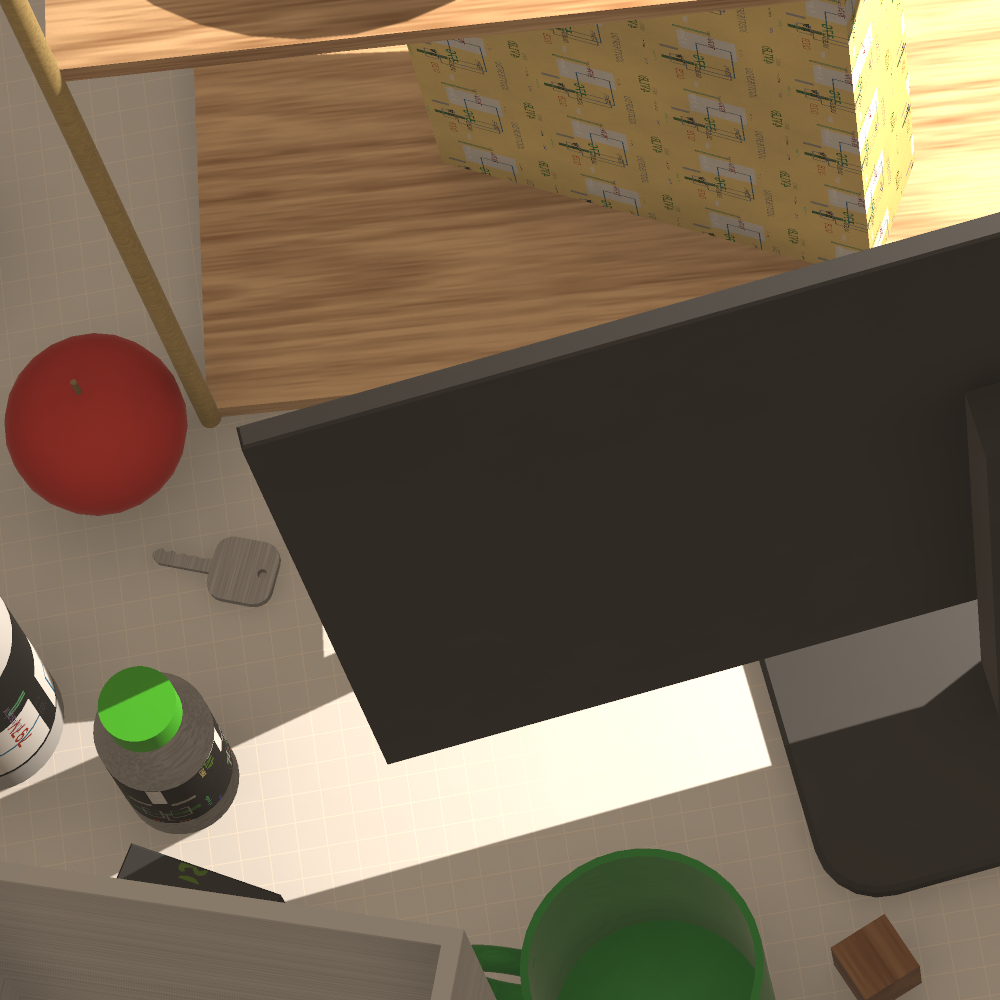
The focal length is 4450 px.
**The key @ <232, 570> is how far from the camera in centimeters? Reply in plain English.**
The depth of the key @ <232, 570> is 179 cm.

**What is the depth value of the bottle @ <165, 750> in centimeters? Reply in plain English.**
The bottle @ <165, 750> lies at roughly 168 cm from the camera.

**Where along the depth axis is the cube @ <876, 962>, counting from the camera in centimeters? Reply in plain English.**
The camera's distance to the cube @ <876, 962> comes out to 168 cm.

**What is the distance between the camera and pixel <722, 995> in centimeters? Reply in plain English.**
From the look of it, pixel <722, 995> is 170 cm from the camera.

